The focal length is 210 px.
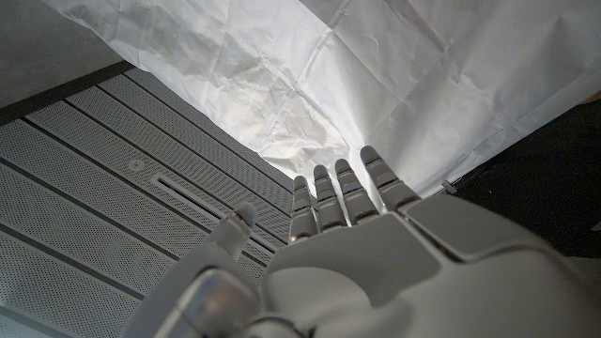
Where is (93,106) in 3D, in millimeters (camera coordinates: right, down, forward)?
(-1219, -376, 1257)

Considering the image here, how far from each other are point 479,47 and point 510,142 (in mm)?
233

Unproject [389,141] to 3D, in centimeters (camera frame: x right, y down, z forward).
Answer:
(25.5, -8.3, 56.9)

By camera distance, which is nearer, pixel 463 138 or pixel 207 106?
pixel 463 138

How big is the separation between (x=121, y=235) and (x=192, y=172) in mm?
492

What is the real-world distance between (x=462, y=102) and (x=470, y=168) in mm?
190

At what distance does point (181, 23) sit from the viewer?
0.596 m

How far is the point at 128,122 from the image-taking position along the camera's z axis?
131.8 cm

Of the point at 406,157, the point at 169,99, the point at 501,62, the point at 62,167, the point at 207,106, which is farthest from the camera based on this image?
the point at 169,99

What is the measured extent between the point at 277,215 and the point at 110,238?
93.1 cm

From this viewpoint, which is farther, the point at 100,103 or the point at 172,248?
the point at 100,103

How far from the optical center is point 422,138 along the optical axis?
568mm

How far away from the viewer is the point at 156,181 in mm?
1233

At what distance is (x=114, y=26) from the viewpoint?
2.191ft

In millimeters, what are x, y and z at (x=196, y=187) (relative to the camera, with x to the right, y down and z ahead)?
(-637, 76, 1343)

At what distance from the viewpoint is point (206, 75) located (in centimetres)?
65.0

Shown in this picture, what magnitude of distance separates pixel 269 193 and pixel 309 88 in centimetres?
112.1

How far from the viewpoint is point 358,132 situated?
1.864 feet

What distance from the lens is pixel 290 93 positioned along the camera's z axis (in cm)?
60.9

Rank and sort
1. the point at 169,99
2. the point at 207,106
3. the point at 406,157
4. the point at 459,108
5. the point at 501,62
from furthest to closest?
the point at 169,99
the point at 207,106
the point at 406,157
the point at 459,108
the point at 501,62

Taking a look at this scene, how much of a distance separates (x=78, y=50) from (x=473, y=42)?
185.1 cm

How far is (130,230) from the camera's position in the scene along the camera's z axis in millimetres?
1051
